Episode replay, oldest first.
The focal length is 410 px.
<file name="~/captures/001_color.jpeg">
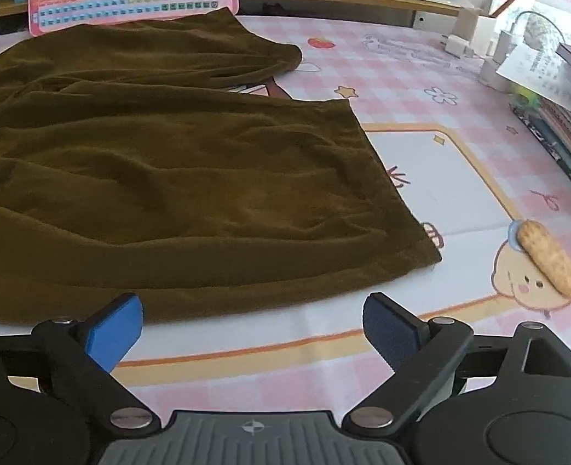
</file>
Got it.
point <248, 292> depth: 9 in
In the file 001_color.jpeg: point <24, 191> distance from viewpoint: 9 in
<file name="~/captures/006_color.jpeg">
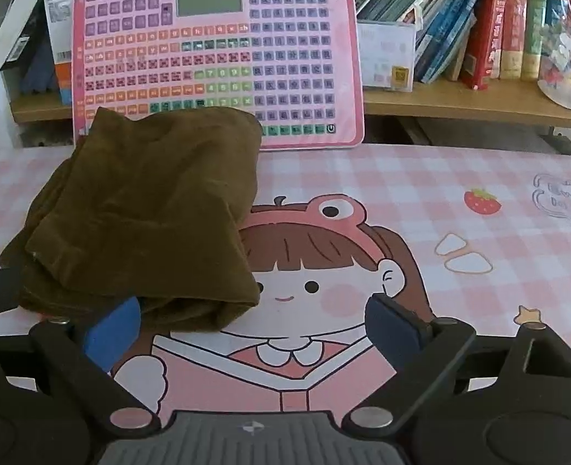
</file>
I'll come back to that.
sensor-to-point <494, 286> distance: 10 in
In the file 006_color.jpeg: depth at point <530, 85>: 20 in
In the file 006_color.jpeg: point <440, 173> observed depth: 15 in
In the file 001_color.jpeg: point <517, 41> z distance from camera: 18 in
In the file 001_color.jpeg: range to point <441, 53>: 22 in
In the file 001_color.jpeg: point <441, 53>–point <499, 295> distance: 17 in
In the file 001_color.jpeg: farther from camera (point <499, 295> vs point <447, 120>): point <447, 120>
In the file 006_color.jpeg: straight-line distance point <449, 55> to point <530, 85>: 6 in
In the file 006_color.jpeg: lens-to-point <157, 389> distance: 8 in
